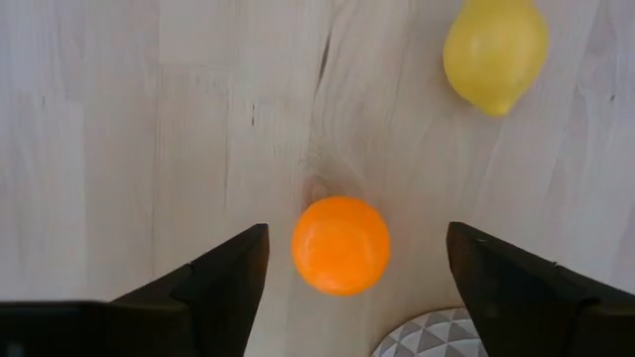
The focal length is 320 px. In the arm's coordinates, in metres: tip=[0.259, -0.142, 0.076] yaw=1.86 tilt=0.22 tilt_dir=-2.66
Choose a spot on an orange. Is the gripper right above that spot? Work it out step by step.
Orange: at (340, 247)
Where the gripper would land: (345, 204)
Gap right in the image ~ -0.002 m
Gap up in the image ~ -0.018 m
Image right, in the arm's axes = (cos(yaw), sin(yaw)) = (cos(1.86), sin(1.86)) = (-0.285, 0.958)
Image up, in the arm's axes = (-sin(yaw), cos(yaw)) = (-0.958, -0.285)
Move = gap right * image right + gap up * image up = -0.002 * (-0.285, 0.958) + (-0.018) * (-0.958, -0.285) = (0.018, 0.003) m
New position = tip + move = (0.259, -0.142) + (0.018, 0.003) = (0.277, -0.139) m
Length of the move = sqrt(0.018**2 + 0.003**2) = 0.018 m
Lined up (within 0.02 m)? 0.018 < 0.02, so yes
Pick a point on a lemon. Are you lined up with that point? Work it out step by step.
Lemon: at (497, 41)
Where the gripper would land: (345, 204)
Gap right in the image ~ 0.064 m
Gap up in the image ~ 0.074 m
Image right, in the arm's axes = (cos(yaw), sin(yaw)) = (cos(1.86), sin(1.86)) = (-0.285, 0.958)
Image up, in the arm's axes = (-sin(yaw), cos(yaw)) = (-0.958, -0.285)
Move = gap right * image right + gap up * image up = 0.064 * (-0.285, 0.958) + 0.074 * (-0.958, -0.285) = (-0.089, 0.040) m
New position = tip + move = (0.259, -0.142) + (-0.089, 0.040) = (0.170, -0.102) m
Length of the move = sqrt((-0.089)**2 + 0.040**2) = 0.098 m
Lined up (within 0.02 m)? 0.098 >= 0.02, so no
